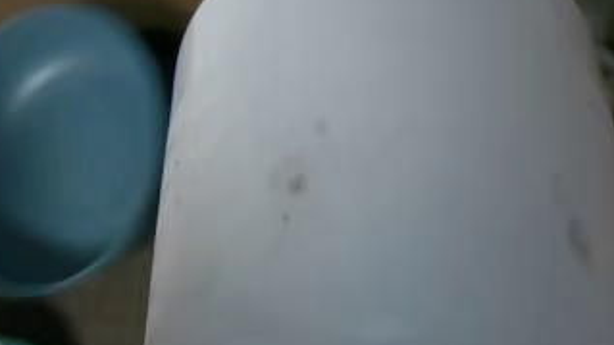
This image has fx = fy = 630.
- How far does point <545, 187> lie from the point of view of this shot (inches)?
= 2.9
- How far does point <197, 318> lie from the point of view of this shot (inches)?
= 2.9
- How far does point <482, 255> lie from the point of view of this shot (inches)?
= 2.6
- How far does point <551, 162> lie from the point of view of this shot (inches)?
= 3.0
- How far does point <353, 265> lie from the point of view of this shot (inches)?
= 2.6
